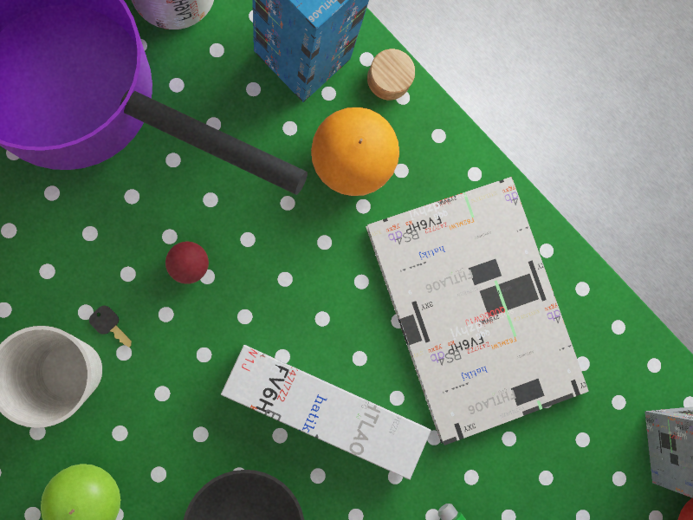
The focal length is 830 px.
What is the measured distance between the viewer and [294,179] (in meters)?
0.69

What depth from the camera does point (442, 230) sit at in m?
0.81

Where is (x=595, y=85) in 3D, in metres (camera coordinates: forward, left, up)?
(1.799, -0.542, 0.380)

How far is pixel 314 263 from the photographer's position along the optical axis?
2.652 feet

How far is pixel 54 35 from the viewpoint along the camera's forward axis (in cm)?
79.9

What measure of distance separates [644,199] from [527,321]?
1.10m

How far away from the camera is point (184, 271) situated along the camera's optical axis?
2.486 ft

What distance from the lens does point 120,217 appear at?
793mm

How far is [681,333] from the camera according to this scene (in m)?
1.77

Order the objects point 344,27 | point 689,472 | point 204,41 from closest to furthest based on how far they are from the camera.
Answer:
1. point 344,27
2. point 689,472
3. point 204,41

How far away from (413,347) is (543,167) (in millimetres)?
1074

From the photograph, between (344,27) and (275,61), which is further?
(275,61)

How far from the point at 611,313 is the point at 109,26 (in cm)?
57.3

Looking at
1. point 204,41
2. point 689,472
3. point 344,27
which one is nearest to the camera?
point 344,27

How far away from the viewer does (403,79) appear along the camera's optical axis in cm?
80.7

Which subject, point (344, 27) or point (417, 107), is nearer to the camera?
point (344, 27)

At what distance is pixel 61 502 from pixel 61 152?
11.81 inches

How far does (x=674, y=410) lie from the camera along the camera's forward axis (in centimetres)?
81.6

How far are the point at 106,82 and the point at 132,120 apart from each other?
6.8cm

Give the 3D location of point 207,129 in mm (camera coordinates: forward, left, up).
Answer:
(702, 118, 111)

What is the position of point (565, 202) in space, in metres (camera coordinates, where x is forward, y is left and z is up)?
(1.768, -0.468, 0.123)

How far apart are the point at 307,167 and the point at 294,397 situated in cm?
22.5

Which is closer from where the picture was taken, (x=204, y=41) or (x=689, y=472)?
(x=689, y=472)
